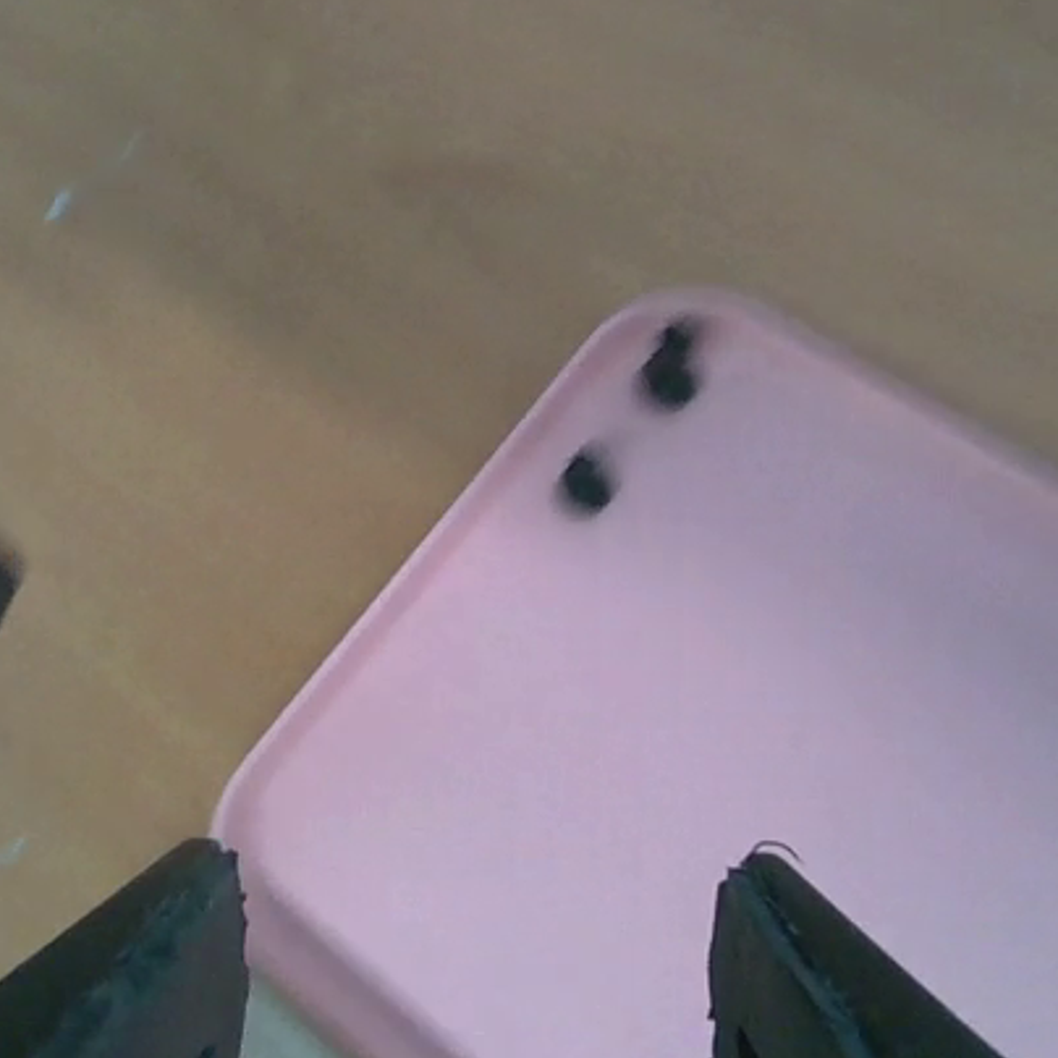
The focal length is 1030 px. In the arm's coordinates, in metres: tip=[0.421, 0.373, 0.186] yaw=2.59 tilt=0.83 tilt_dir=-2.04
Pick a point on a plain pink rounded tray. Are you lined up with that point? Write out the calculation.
Plain pink rounded tray: pixel (836, 635)
Where the gripper would land if it went straight down: (546, 936)
Gap right in the image ≈ 0.078 m
Gap up in the image ≈ 0.076 m
Image right, in the arm's axes = (cos(yaw), sin(yaw)) = (cos(2.59), sin(2.59)) = (-0.852, 0.524)
Image up, in the arm's axes = (-sin(yaw), cos(yaw)) = (-0.524, -0.852)
Move = gap right × image right + gap up × image up = 0.078 × (-0.852, 0.524) + 0.076 × (-0.524, -0.852) = (-0.106, -0.024) m
New position = tip + move = (0.421, 0.373) + (-0.106, -0.024) = (0.315, 0.349) m
Distance to move = √((-0.106)² + (-0.024)²) = 0.109 m
Lined up (within 0.02 m)? 0.109 ≥ 0.02, so no
